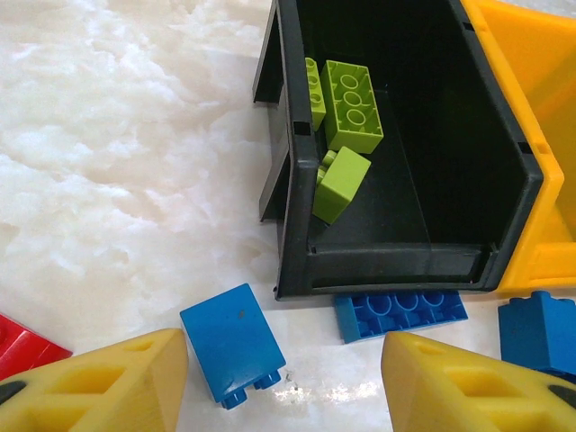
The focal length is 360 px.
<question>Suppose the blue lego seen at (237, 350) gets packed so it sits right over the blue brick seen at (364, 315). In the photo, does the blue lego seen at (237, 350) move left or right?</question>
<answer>right</answer>
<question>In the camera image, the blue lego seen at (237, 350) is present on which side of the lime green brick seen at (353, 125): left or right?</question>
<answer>left</answer>
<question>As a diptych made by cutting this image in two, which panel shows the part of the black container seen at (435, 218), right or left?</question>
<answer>right</answer>
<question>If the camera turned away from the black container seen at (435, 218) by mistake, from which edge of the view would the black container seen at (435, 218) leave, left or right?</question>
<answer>right</answer>
